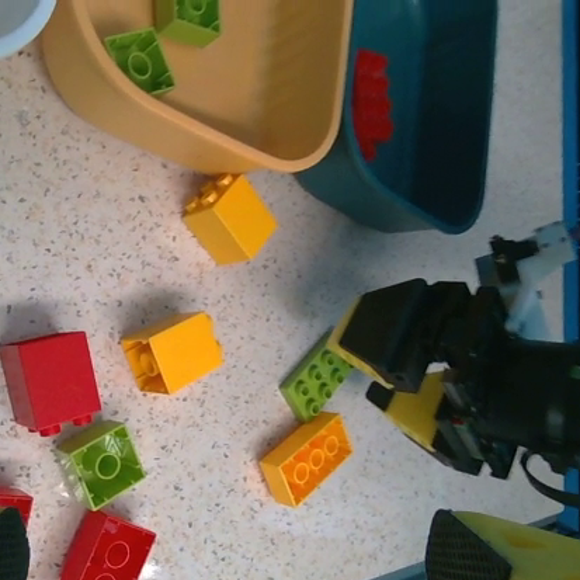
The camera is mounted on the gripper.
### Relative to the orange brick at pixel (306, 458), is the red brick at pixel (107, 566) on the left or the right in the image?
left

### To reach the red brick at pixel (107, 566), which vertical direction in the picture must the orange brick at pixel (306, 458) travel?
down

